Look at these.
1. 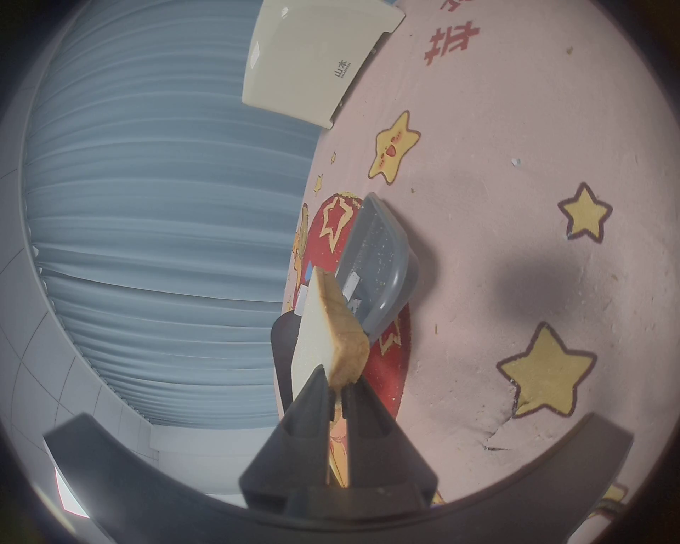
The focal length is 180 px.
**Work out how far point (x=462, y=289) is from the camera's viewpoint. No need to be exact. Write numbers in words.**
Eight centimetres

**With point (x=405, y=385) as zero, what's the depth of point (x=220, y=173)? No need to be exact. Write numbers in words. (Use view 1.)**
Fifty-six centimetres

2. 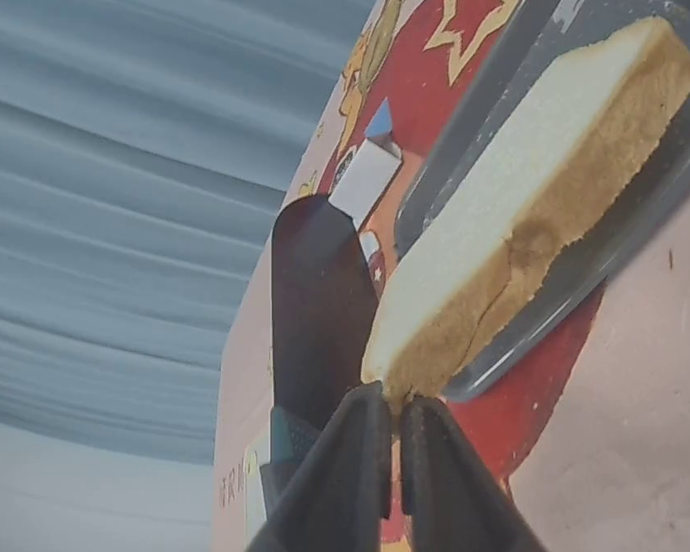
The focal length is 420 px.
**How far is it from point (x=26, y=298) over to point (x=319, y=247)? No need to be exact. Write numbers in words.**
One hundred eighty-five centimetres

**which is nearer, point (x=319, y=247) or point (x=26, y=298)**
Point (x=319, y=247)

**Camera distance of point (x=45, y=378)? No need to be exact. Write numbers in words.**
Two hundred fifteen centimetres

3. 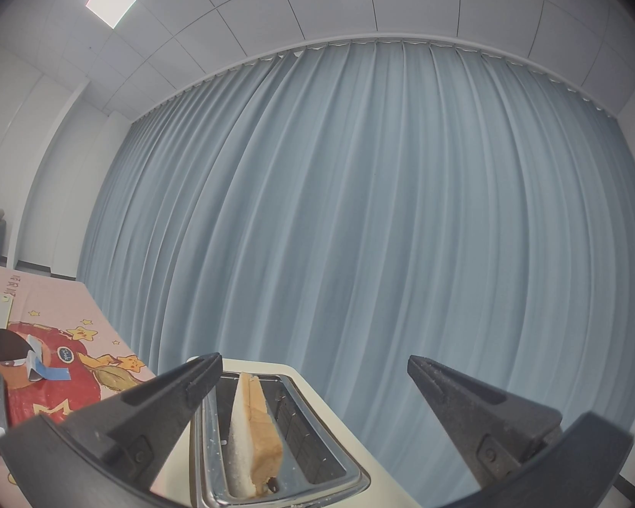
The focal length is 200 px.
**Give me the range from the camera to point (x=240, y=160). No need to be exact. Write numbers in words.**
One hundred six centimetres

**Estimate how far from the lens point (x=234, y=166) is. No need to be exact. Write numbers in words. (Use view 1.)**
Sixty-seven centimetres

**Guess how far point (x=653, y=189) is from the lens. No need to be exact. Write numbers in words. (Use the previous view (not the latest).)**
Nine centimetres

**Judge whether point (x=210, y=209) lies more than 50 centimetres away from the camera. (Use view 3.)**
Yes

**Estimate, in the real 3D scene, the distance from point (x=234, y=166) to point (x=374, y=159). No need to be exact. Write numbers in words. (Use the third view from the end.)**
Eighty centimetres

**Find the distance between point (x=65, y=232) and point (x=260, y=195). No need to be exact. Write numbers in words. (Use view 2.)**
Sixty-nine centimetres

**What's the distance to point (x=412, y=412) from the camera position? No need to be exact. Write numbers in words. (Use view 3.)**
Fifty-five centimetres

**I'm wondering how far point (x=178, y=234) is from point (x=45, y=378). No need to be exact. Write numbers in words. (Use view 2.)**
One hundred fifty-nine centimetres

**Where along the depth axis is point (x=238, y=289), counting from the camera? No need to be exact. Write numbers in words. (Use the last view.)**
Eighty-two centimetres

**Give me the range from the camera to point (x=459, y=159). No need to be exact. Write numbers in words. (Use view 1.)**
Eight centimetres

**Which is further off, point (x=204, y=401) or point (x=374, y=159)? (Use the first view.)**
Point (x=204, y=401)

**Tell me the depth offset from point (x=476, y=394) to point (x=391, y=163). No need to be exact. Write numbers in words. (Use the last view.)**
Seventy-two centimetres

